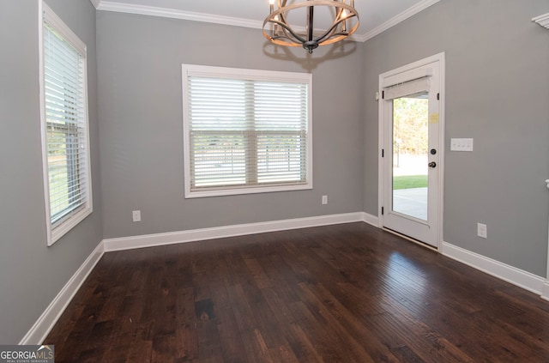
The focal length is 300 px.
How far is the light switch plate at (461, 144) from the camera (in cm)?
307.2
